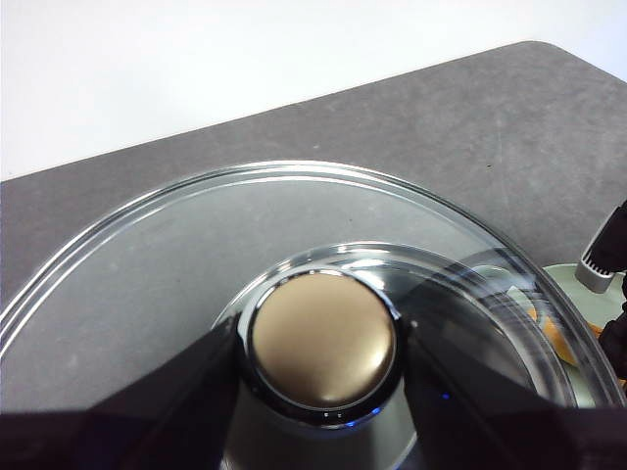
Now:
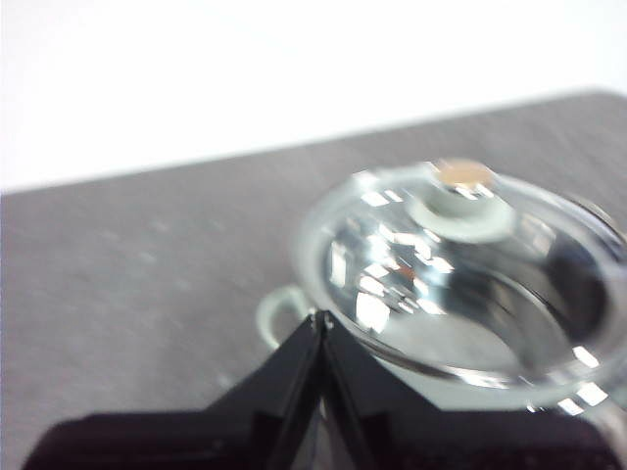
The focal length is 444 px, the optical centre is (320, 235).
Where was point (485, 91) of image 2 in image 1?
[414, 48]
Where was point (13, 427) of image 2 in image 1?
out of view
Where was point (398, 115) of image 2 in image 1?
[321, 81]
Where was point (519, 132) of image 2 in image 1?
[450, 106]
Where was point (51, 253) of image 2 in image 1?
out of view
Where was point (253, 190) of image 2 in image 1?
hidden
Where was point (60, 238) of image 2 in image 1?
out of view
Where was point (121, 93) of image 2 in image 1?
out of view
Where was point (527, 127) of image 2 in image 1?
[458, 98]
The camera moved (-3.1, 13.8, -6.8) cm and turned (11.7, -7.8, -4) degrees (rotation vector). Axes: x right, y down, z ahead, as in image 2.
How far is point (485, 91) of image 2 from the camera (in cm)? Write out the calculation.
Match in image 1: (414, 48)
Lens distortion: small
Corrected for the turn = (414, 48) rotated by (-11.7, 7.8, 4) degrees = (481, 151)
Disparity in y = 151 - 91 = 60 px
Pixels from centre = 151 - 235 = -84 px
Depth = (focal length · move down - pixels from centre · move ahead) / disparity = (444 · 13.8 - (-84) · (-6.8)) / 60 = (6127.2 - 571.2) / 60 = 5556 / 60 = 92.6 cm
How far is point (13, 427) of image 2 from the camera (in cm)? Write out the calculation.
Match in image 1: out of view, so can't triangulate
Depth ≈ 37.7 cm
